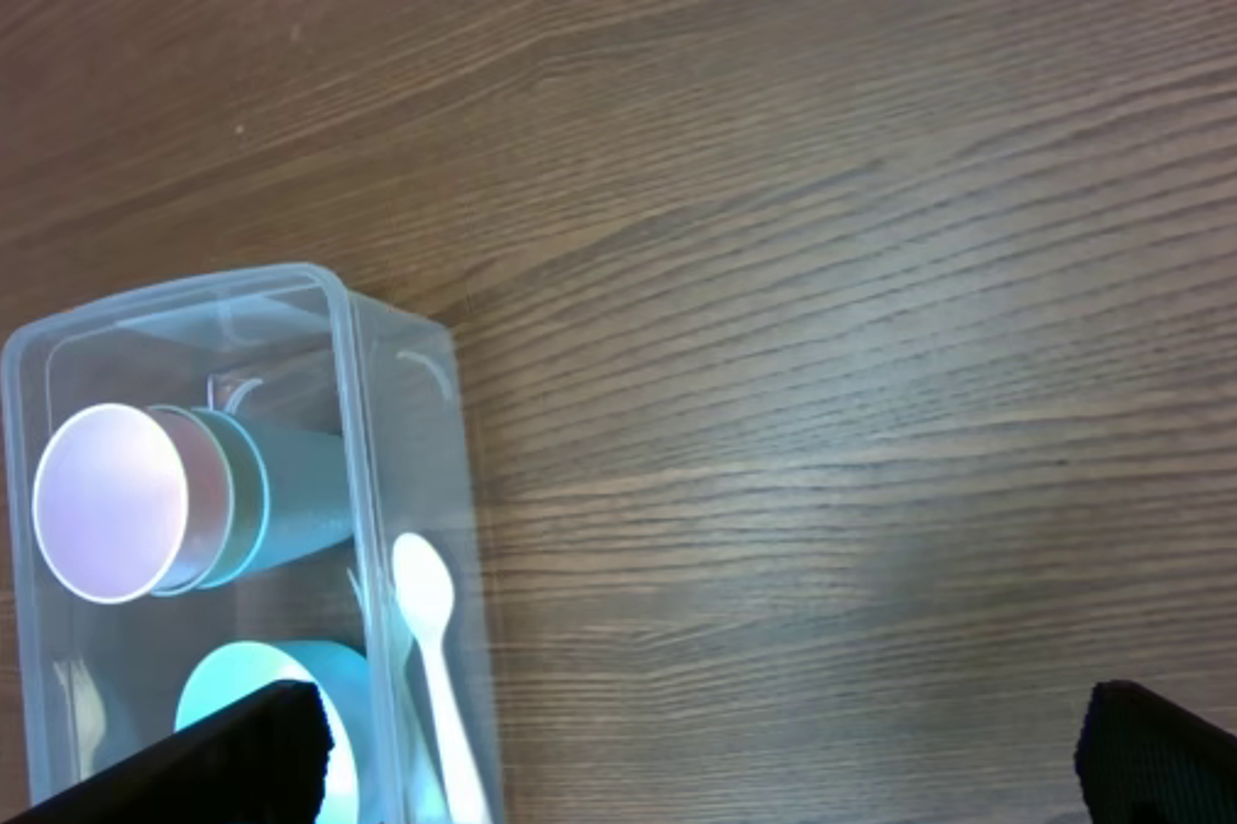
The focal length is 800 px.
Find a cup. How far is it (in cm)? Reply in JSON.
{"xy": [130, 490], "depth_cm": 29.6}
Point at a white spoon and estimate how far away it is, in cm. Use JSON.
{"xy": [424, 585], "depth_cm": 38.3}
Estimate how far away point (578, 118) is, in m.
0.386
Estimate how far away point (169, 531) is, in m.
0.292
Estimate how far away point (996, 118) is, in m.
0.333
